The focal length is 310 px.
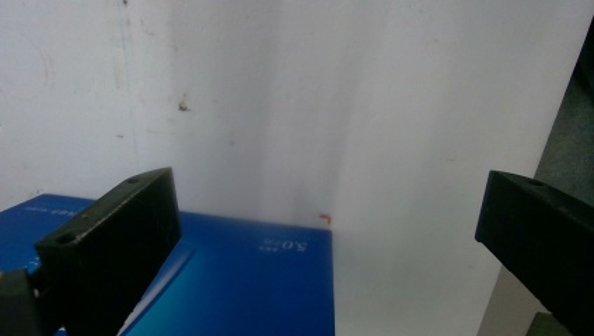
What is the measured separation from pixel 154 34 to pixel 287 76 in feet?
0.31

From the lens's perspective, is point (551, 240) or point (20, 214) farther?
point (20, 214)

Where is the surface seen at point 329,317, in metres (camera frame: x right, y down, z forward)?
(0.018, 0.080, 0.164)

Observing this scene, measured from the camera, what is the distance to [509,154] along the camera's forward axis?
215mm

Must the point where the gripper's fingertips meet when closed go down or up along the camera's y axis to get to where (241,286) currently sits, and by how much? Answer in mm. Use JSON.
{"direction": "down", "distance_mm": 62}

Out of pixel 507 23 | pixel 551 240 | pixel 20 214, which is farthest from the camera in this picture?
pixel 20 214

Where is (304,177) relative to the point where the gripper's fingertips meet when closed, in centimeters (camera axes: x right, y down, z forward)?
(-0.4, -0.1, 11.8)

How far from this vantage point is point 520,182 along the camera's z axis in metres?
0.08

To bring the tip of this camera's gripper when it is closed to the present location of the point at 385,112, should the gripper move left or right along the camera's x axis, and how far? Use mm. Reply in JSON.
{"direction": "right", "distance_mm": 52}

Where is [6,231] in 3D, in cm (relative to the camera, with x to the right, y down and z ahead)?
(-19.3, 4.2, 20.1)

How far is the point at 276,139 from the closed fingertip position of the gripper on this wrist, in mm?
116

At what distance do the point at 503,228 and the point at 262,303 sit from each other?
0.423 ft

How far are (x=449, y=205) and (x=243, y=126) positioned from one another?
16.6 cm

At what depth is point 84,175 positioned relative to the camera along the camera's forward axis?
9.63 inches

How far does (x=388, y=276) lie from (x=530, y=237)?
0.20 metres

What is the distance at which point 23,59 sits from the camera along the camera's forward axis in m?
0.22

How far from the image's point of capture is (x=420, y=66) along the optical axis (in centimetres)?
19.9

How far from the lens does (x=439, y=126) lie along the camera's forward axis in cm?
21.1

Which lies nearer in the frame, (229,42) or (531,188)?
(531,188)

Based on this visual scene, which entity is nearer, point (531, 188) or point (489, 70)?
point (531, 188)

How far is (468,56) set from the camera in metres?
0.19

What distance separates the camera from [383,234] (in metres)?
0.24

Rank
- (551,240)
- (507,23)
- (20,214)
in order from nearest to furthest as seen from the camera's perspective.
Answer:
(551,240) → (507,23) → (20,214)

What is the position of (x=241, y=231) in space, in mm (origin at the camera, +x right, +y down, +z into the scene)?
(-42, 48, 230)

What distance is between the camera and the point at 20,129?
0.23 m

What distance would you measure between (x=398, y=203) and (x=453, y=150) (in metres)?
0.06

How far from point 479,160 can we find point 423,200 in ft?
0.16
